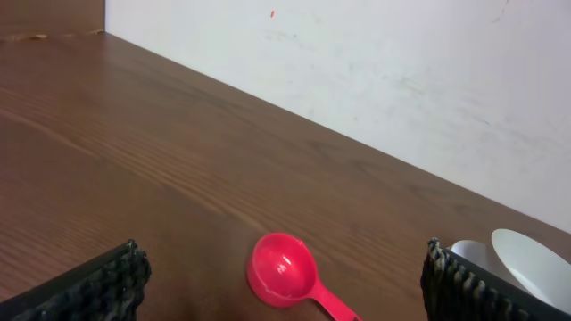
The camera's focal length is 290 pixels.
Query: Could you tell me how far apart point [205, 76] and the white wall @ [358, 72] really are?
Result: approx. 316 millimeters
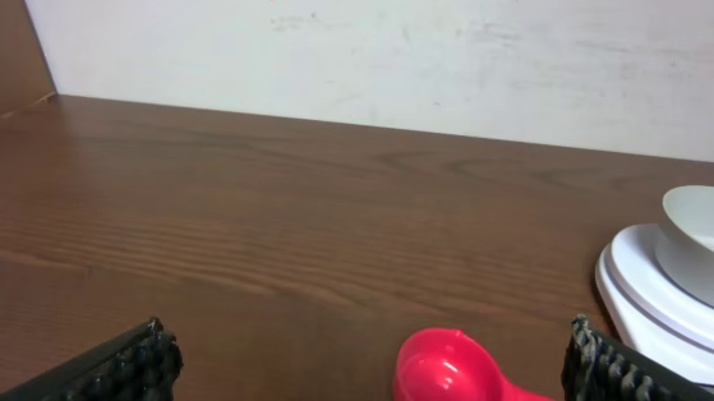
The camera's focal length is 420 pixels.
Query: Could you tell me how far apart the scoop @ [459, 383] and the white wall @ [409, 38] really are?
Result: approx. 420 millimeters
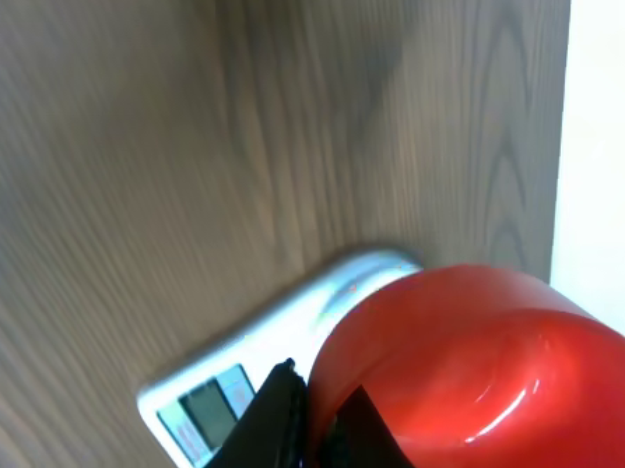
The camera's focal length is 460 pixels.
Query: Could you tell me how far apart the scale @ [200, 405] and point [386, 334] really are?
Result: approx. 229 millimeters
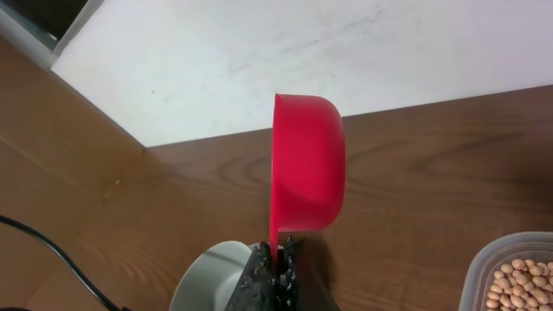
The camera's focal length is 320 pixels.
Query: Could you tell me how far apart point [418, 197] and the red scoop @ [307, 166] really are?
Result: approx. 299 millimeters
